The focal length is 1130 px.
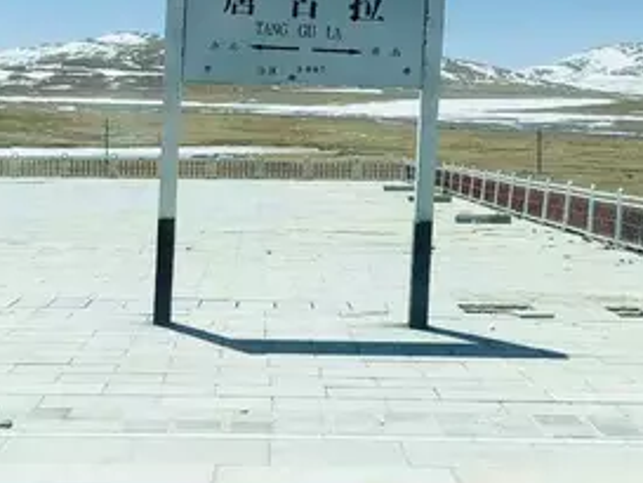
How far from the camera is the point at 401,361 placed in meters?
8.62

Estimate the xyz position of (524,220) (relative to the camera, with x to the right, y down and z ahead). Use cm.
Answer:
(397, -45, 2258)

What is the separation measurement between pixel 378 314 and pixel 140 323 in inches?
91.9

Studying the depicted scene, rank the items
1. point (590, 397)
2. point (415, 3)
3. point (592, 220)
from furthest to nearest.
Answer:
1. point (592, 220)
2. point (415, 3)
3. point (590, 397)

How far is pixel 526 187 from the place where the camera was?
75.7 feet

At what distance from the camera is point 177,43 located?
385 inches

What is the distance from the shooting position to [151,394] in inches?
285

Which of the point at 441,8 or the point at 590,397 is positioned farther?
the point at 441,8

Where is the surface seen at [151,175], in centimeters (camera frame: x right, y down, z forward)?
(-526, -206, 3489)

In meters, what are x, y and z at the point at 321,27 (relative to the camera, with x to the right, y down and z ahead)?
(0.00, -1.89, 9.85)

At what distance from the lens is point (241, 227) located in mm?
20035

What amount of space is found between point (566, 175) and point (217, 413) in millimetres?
40101

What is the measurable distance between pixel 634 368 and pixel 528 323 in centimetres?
218

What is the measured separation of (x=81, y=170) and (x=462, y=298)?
24158 mm

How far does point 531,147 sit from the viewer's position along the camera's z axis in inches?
2779

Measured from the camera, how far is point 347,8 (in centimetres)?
986

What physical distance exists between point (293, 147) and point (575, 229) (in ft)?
138

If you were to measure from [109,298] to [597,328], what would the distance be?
475 cm

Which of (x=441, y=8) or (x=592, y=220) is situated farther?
(x=592, y=220)

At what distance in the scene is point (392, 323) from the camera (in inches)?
411

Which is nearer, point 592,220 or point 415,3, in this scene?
point 415,3

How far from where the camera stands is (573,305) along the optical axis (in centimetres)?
1185

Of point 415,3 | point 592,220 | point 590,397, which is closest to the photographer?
point 590,397
